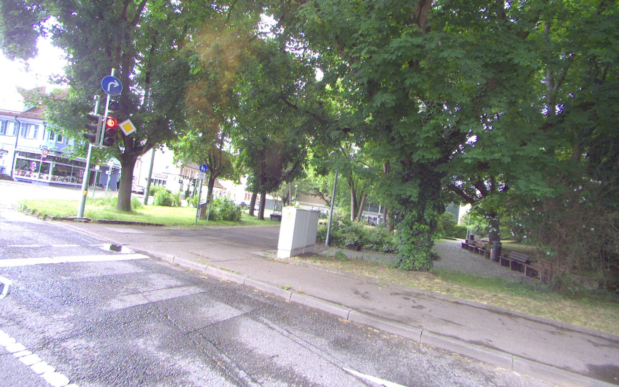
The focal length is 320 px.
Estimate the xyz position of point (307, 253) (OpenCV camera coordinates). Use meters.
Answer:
(-0.11, 1.48, 9.56)

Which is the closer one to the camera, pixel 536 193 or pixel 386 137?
pixel 536 193

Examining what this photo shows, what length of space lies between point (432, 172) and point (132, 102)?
44.0 ft

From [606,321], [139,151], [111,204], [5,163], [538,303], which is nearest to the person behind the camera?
[606,321]

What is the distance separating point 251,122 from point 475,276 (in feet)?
33.1

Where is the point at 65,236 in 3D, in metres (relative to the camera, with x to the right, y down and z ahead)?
(-6.01, 0.80, 7.79)

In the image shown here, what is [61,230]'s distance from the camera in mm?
8732

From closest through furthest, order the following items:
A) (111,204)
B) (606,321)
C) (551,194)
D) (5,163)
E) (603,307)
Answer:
1. (551,194)
2. (606,321)
3. (603,307)
4. (111,204)
5. (5,163)

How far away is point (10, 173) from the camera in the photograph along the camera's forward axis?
1450 inches

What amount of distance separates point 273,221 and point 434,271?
20983 millimetres

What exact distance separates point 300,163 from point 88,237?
21.4m

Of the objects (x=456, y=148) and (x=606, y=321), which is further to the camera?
(x=456, y=148)

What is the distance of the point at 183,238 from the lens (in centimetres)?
1032

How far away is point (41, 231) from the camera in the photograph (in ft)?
26.6

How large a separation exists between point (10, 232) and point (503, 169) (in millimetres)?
10945

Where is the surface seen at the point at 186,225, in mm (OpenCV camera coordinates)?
(-5784, 1053, 14818)

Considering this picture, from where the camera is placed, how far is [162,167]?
58516 millimetres

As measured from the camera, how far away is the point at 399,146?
6981 mm

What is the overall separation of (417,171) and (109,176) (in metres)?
40.7

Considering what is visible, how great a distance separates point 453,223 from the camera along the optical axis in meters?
42.7

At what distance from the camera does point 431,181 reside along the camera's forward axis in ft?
27.8

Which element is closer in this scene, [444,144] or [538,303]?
[538,303]

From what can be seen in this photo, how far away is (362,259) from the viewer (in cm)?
1136
